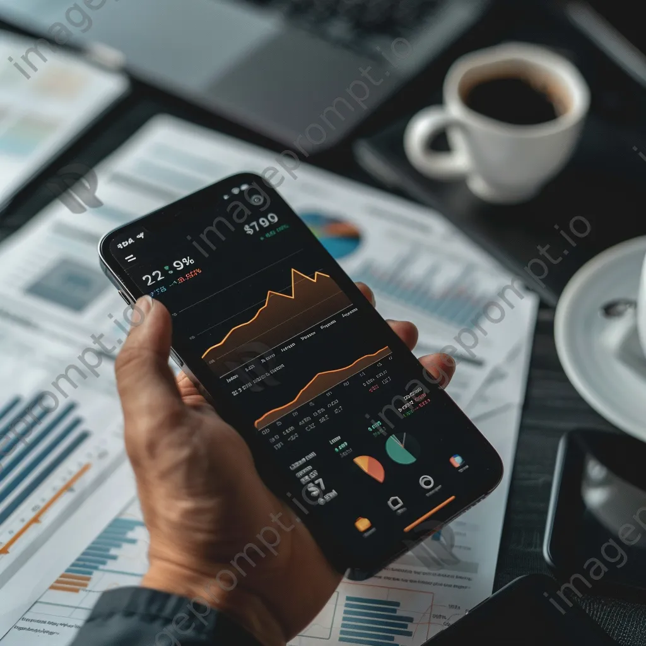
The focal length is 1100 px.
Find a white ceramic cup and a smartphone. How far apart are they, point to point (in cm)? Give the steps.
White ceramic cup: pixel (494, 139), depth ≈ 50.7 cm
Smartphone: pixel (306, 370), depth ≈ 42.3 cm
Offset in the image plane ≈ 13.3 cm
Depth offset = 50.7 − 42.3 = 8.4 cm
Straight-line distance = √(offset in the image plane² + depth offset²) = √(13.3² + 8.4²) = 15.7 cm
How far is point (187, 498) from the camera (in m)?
0.398
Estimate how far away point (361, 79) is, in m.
0.577
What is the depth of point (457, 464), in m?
0.412
